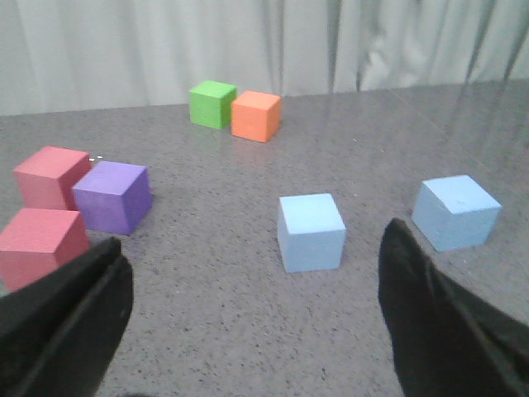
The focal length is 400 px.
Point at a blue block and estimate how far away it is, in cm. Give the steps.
Position in the image: (455, 212)
Edge pixels: (450, 177), (463, 246)
Apparent span = √((463 - 450)² + (246 - 177)²) = 70 px
Physical span ≈ 8.0 cm
Depth = focal length · physical span / apparent span = 400 · 8.0 / 70 = 45.7 cm
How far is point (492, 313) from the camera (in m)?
0.074
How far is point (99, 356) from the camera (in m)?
0.089
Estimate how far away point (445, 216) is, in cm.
43.9
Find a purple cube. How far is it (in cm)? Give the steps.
Position in the image: (112, 193)
Edge pixels: (74, 192), (151, 202)
Apparent span = √((151 - 74)² + (202 - 192)²) = 78 px
Physical span ≈ 9.1 cm
Depth = focal length · physical span / apparent span = 400 · 9.1 / 78 = 46.7 cm
